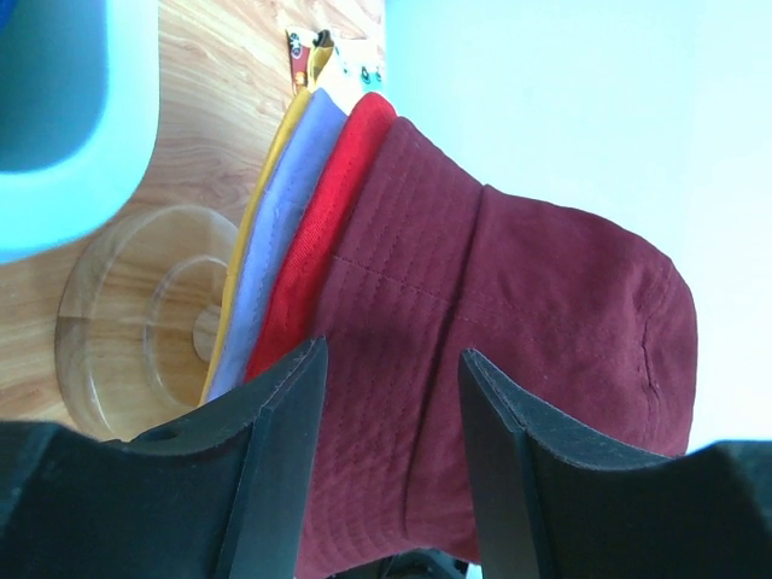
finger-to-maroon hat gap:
42 millimeters
